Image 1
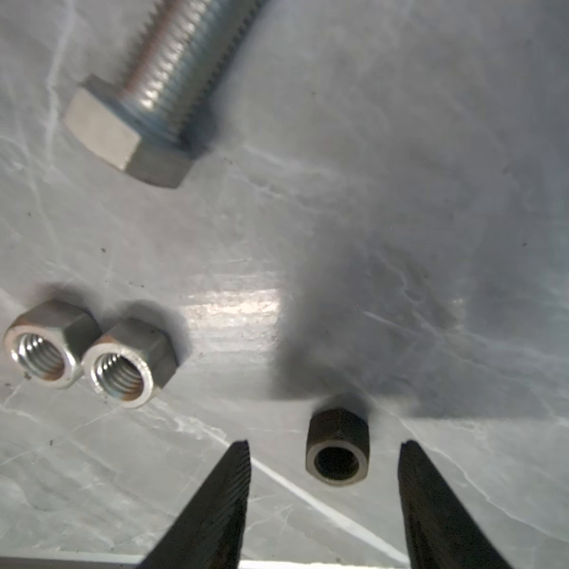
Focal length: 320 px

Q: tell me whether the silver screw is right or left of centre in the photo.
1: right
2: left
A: 2
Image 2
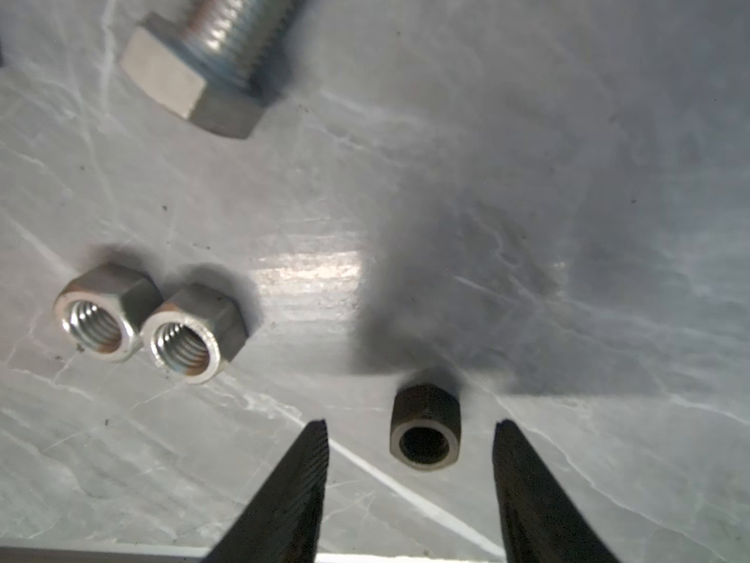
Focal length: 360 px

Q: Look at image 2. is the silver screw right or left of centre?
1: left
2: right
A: 1
